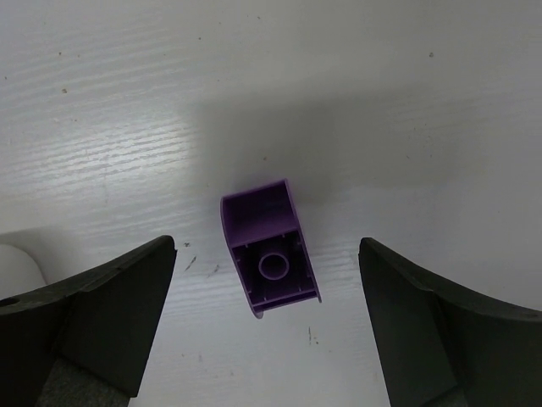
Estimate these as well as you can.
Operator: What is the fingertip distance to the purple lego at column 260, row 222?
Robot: 1.5cm
